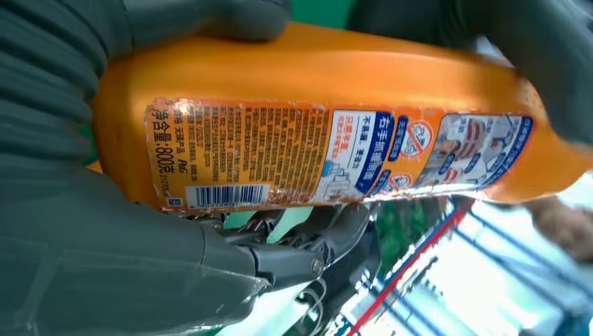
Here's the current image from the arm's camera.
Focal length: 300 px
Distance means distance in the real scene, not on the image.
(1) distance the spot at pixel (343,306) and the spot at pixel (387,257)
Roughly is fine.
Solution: 7 feet
